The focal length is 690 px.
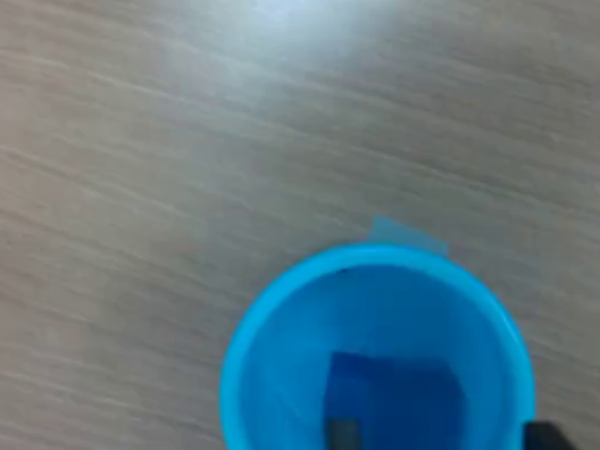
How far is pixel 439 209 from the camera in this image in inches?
11.39

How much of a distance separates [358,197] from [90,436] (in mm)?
155

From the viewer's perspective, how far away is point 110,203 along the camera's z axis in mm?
294

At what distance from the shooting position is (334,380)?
0.272m

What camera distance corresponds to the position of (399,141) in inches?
11.31

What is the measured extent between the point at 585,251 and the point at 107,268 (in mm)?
200

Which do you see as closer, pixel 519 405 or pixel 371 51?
pixel 519 405

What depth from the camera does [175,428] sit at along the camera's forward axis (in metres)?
0.302

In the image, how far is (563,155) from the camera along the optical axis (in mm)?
286

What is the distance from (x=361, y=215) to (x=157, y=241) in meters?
0.087

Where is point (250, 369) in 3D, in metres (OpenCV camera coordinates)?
(-0.018, 0.052, 0.249)

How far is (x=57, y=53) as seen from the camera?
0.288 m

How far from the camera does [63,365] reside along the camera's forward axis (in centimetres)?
30.1

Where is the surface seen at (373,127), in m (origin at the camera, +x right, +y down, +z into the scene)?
(0.030, -0.040, 0.287)

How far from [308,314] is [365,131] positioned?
8.0 cm

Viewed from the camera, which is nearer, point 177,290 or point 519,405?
point 519,405

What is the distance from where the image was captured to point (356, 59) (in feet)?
0.933

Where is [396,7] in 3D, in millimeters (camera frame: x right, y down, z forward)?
(39, -88, 282)

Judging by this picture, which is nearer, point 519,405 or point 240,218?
point 519,405

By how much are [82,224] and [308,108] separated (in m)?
0.107

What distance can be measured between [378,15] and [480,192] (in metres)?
0.084
